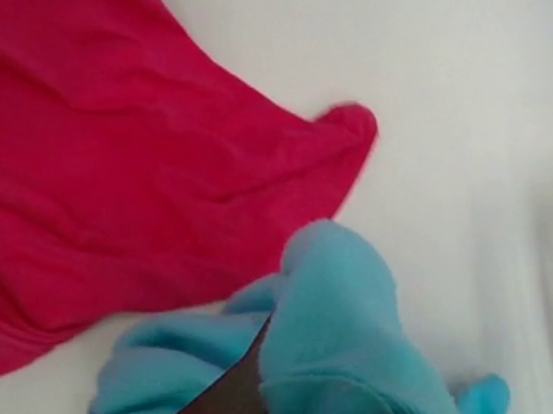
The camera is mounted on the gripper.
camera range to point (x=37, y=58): 453 mm
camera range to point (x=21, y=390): 419 mm
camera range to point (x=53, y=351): 431 mm
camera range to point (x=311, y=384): 96 mm
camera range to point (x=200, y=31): 546 mm
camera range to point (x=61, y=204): 453 mm
